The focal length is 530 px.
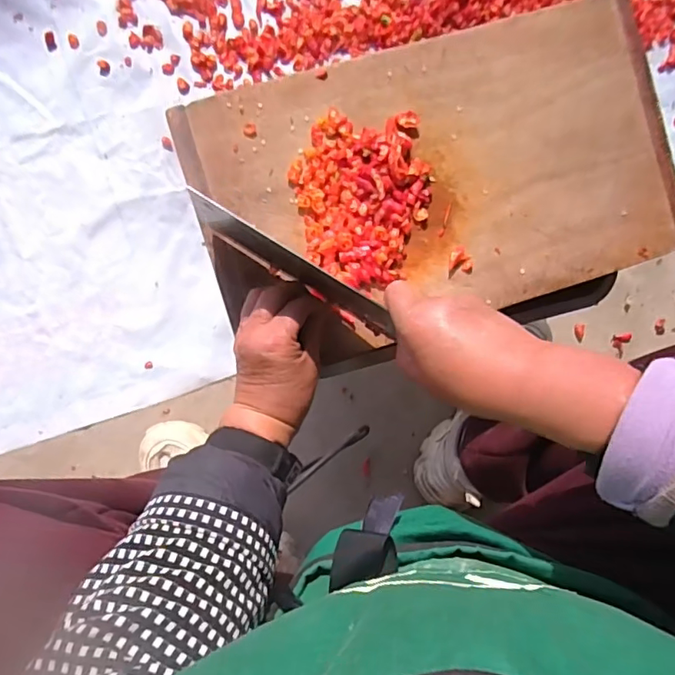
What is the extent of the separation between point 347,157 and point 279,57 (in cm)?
34.5

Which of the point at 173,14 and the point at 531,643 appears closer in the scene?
the point at 531,643

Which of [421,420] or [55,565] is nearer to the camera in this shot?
[55,565]

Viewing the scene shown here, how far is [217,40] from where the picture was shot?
28.46 inches

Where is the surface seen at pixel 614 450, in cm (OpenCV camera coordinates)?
(14.3, 5.9, 27.0)

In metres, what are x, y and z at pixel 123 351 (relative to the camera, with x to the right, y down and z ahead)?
(-0.275, 0.019, 0.690)

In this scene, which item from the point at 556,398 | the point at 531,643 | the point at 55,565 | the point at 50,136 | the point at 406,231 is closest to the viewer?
the point at 531,643

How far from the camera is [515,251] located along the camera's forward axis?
487 millimetres

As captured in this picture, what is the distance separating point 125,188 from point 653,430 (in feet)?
2.162

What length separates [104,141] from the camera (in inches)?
27.68

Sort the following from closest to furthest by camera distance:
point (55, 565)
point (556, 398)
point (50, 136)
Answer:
point (556, 398)
point (55, 565)
point (50, 136)

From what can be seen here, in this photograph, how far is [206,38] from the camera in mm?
721

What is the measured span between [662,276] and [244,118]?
0.642 m

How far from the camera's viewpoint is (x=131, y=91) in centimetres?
70.6

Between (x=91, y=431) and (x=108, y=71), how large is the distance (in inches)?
18.10

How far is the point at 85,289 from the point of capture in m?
0.692

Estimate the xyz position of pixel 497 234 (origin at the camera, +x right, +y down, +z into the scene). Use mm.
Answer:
(145, -92, 487)

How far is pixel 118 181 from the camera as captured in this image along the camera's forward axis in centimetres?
70.2

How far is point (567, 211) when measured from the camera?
49.7 cm

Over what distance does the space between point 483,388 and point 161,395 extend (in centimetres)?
49.7

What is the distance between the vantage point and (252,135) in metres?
0.467

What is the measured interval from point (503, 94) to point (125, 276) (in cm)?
48.9

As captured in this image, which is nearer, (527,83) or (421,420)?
(527,83)
